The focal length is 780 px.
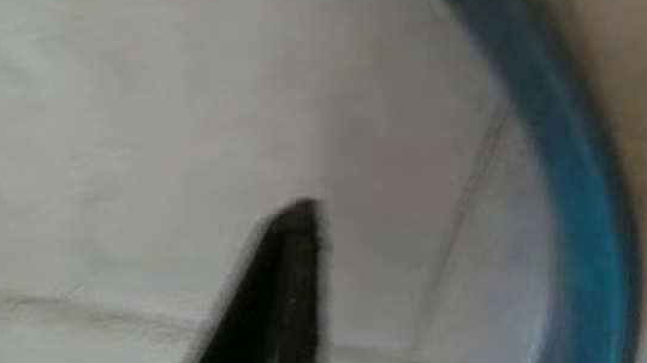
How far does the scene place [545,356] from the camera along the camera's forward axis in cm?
15.5

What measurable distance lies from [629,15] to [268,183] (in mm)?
66

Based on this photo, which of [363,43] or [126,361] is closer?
[363,43]

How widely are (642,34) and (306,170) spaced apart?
0.06 meters

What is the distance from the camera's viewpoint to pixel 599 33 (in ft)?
0.39

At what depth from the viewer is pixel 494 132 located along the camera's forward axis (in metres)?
0.13

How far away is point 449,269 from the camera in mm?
148

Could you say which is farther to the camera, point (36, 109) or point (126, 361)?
point (126, 361)

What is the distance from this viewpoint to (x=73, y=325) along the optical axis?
161 mm

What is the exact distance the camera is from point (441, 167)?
13.5 cm

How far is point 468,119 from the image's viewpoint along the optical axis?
129 millimetres

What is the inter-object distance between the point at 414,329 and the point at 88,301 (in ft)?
0.21

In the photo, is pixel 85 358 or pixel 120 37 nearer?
pixel 120 37

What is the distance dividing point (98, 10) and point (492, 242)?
0.08 metres

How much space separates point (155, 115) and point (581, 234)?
2.94 inches

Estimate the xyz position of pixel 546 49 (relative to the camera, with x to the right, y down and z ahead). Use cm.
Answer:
(3.3, -2.0, 11.6)

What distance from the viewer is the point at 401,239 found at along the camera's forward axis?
5.69 inches

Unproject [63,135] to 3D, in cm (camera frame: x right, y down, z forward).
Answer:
(-4.2, -0.7, 13.6)

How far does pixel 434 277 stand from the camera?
14.9 cm

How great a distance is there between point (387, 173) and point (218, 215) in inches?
1.24

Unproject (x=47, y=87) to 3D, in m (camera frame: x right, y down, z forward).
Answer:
(-0.042, -0.014, 0.131)
